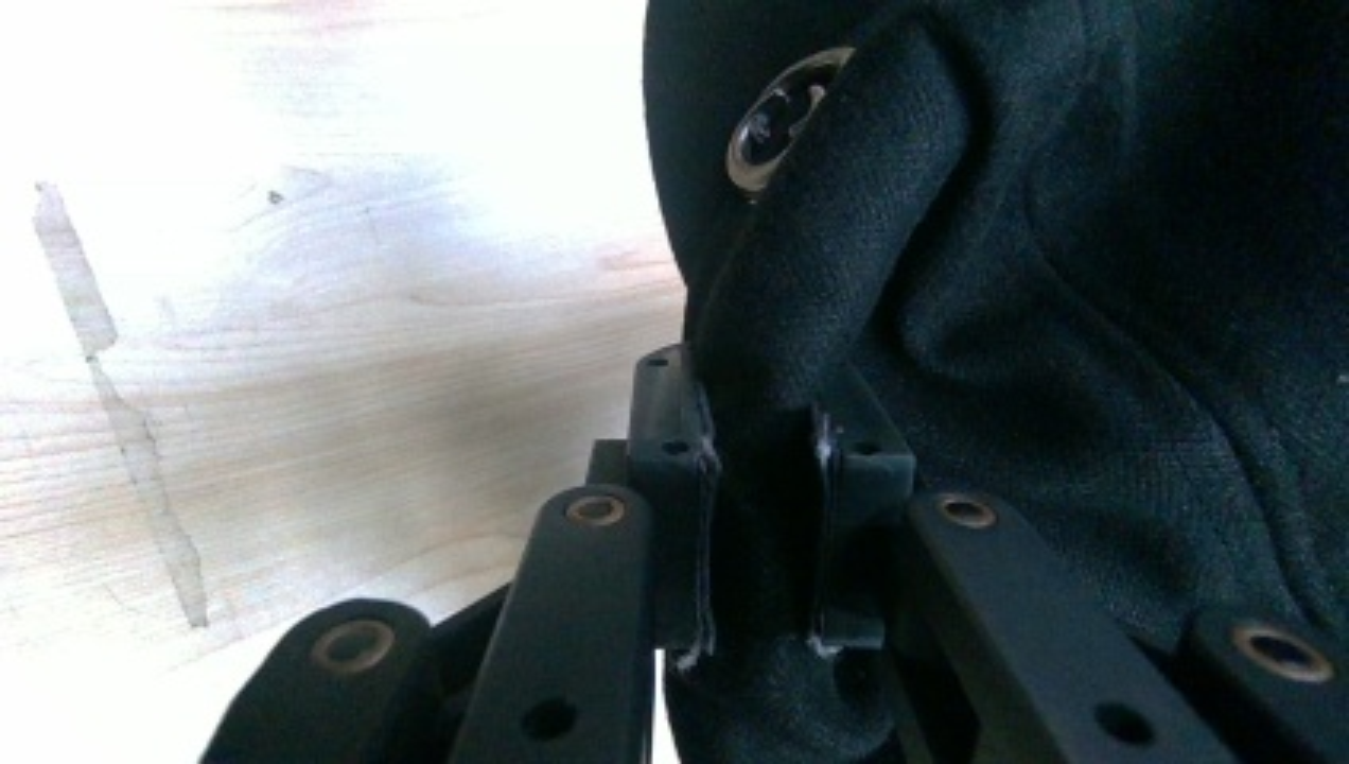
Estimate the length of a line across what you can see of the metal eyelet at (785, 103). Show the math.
Actual span ~ 2.3 cm
Edge pixels: (735, 179), (818, 55)
Apparent span = sqrt((818 - 735)**2 + (179 - 55)**2) = 149 px
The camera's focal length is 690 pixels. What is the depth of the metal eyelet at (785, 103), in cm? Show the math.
Depth = focal length * actual span / apparent span = 690 * 2.3 / 149 = 10.7 cm
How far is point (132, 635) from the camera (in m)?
0.22
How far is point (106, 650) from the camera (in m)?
0.21
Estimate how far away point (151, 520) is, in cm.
22.2
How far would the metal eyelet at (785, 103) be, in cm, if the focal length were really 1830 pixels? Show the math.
Depth = focal length * actual span / apparent span = 1830 * 2.3 / 149 = 28.2 cm
